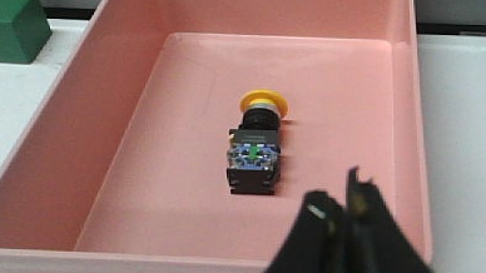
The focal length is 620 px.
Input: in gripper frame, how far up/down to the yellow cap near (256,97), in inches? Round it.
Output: Go 5in down.
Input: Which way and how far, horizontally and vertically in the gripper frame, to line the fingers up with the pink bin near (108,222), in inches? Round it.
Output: The gripper should go 6in left and 7in down.
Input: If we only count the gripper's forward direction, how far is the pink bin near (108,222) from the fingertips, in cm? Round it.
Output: The pink bin near (108,222): 27cm.
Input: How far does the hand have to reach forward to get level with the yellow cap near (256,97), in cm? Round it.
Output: Approx. 35cm.
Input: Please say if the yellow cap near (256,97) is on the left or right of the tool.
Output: That's left.
